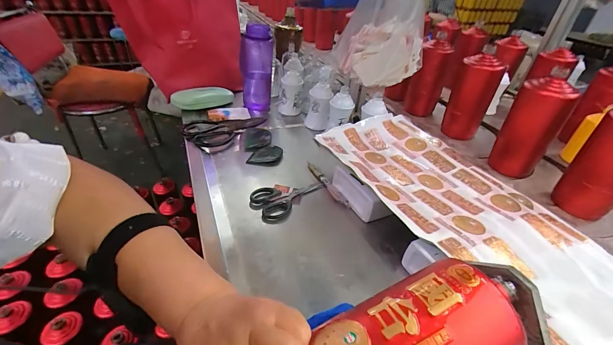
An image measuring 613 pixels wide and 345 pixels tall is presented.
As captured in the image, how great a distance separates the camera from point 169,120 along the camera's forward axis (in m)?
1.916

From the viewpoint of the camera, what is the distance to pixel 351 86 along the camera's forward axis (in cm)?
60.4

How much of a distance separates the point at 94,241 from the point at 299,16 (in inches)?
40.91

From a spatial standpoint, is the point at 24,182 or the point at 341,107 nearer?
the point at 24,182

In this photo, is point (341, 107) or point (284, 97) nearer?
point (341, 107)

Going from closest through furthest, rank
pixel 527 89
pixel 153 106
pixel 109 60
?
1. pixel 527 89
2. pixel 153 106
3. pixel 109 60

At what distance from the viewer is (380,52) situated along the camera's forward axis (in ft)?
1.779

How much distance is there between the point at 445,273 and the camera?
0.743 feet

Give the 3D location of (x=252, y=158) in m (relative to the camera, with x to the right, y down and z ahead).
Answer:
(-0.105, -0.028, 0.564)

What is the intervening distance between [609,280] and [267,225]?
17.07 inches

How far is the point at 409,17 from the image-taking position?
518 mm

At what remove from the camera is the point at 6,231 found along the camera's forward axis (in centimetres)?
22.5

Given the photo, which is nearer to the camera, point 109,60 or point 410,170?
point 410,170

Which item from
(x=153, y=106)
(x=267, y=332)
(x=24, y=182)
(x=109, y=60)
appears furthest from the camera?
(x=109, y=60)

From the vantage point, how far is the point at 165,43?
26.13 inches

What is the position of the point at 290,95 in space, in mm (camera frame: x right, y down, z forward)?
(-41, -190, 716)

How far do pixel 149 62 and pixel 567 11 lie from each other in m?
1.151

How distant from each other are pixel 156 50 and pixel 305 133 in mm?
399

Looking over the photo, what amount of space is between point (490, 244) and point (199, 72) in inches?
27.96

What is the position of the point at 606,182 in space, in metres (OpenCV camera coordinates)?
(0.463, 0.015, 0.445)

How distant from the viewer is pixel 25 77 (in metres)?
1.035

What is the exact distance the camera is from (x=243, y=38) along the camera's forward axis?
0.661 m

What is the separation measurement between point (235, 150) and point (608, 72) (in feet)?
2.613
